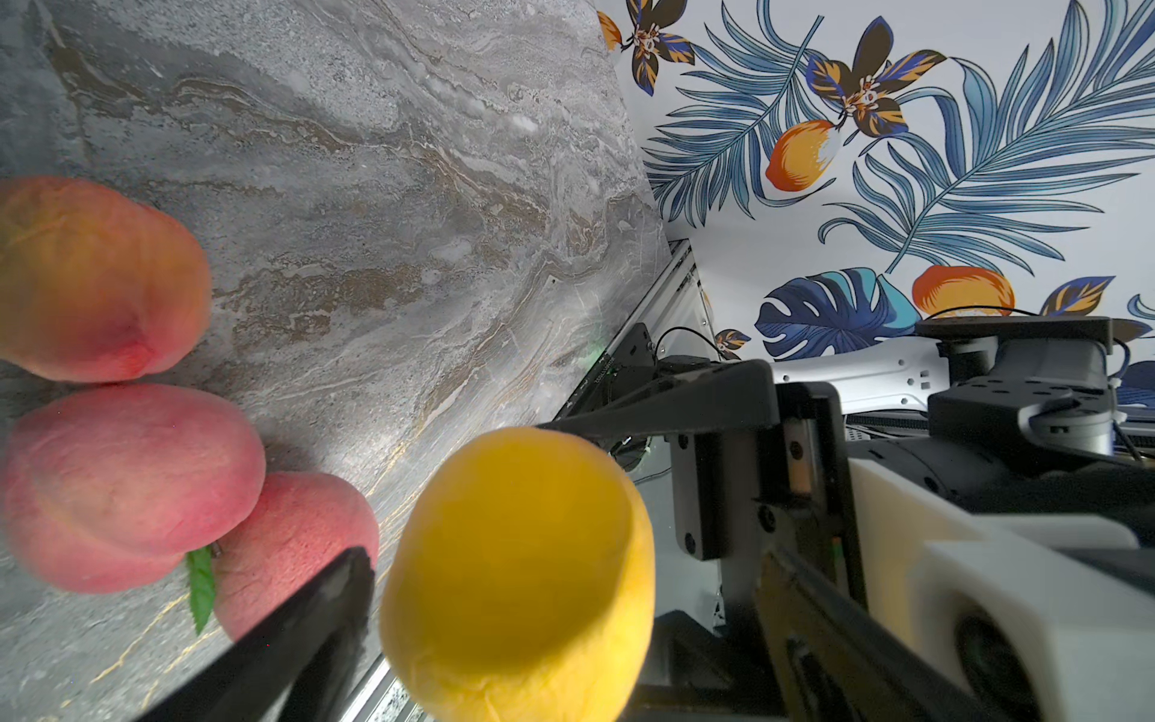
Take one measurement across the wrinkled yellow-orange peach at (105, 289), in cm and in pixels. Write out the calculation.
Real size ≈ 6.7 cm
Opposite edges: (105, 188), (105, 381)
Size in the image = 381 − 188 = 193 px
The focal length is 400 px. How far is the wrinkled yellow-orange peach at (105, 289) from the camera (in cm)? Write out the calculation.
Depth = focal length × real size ÷ size in the image = 400 × 6.7 ÷ 193 = 13.9 cm
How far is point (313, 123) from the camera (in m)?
0.25
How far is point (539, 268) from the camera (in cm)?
39.9
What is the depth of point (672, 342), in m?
0.59
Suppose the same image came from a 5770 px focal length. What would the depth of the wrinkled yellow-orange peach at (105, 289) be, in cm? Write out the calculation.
Depth = focal length × real size ÷ size in the image = 5770 × 6.7 ÷ 193 = 200.3 cm
